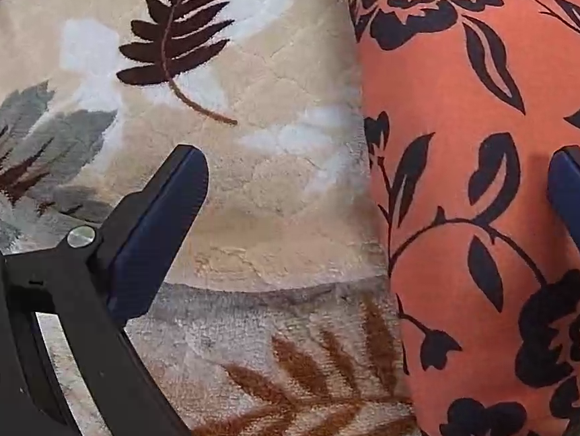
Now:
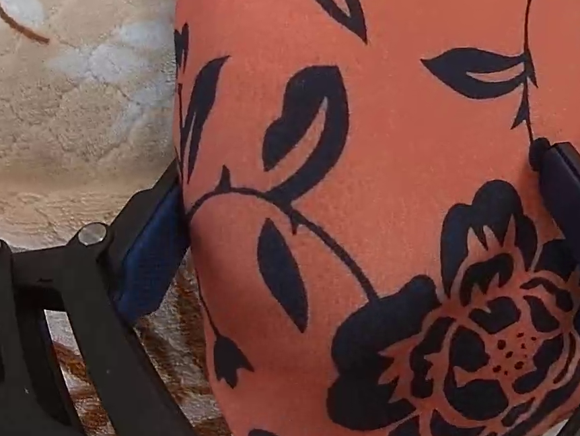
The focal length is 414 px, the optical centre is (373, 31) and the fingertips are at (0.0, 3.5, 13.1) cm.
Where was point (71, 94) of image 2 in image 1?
[263, 164]
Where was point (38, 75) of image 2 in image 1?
[229, 150]
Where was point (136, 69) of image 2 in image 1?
[321, 143]
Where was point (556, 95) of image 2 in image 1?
out of view
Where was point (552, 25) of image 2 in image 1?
out of view
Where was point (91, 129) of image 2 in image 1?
[285, 191]
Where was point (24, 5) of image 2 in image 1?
[206, 92]
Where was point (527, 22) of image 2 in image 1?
out of view
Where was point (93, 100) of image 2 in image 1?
[285, 169]
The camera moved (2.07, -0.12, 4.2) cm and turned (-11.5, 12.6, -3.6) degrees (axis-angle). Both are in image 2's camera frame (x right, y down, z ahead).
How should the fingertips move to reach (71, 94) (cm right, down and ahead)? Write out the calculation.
Same point in image 1: (263, 164)
Lens distortion: too large to triangulate
Depth ≈ 11.3 cm
Right of the camera ≈ -10.4 cm
Down from the camera ≈ 2.1 cm
Offset = (right, down, depth) - fingertips = (-10.4, 2.1, 11.3) - (0.0, 3.5, 13.1) = (-10.4, -1.4, -1.8) cm
Between the fingers? no
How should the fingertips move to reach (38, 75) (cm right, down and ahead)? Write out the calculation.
Same point in image 1: (229, 150)
Lens distortion: too large to triangulate
Depth ≈ 11.1 cm
Right of the camera ≈ -12.0 cm
Down from the camera ≈ 1.6 cm
Offset = (right, down, depth) - fingertips = (-12.0, 1.6, 11.1) - (0.0, 3.5, 13.1) = (-12.0, -1.9, -2.0) cm
Between the fingers? no
